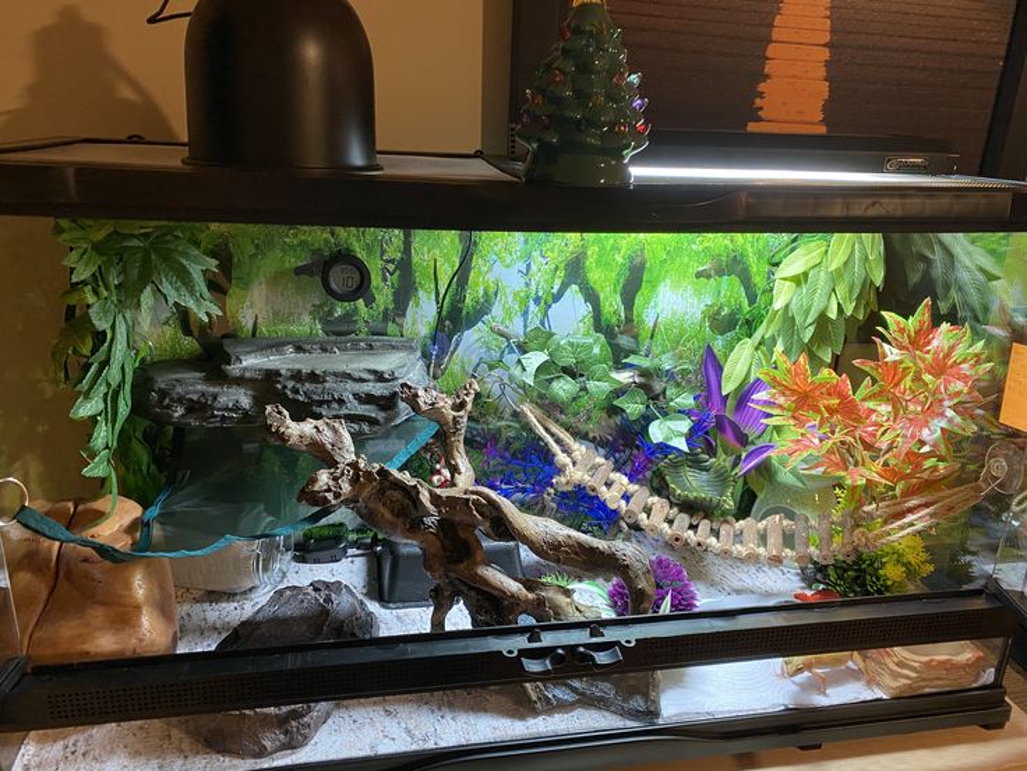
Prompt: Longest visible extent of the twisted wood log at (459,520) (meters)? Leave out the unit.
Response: 0.411

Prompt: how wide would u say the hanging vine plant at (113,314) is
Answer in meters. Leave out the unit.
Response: 0.141

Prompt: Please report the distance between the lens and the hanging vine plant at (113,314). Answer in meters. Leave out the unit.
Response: 0.958

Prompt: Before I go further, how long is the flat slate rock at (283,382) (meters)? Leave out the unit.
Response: 0.308

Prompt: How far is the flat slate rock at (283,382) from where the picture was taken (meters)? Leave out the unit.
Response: 1.033

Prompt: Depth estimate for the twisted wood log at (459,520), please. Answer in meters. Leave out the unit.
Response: 0.954

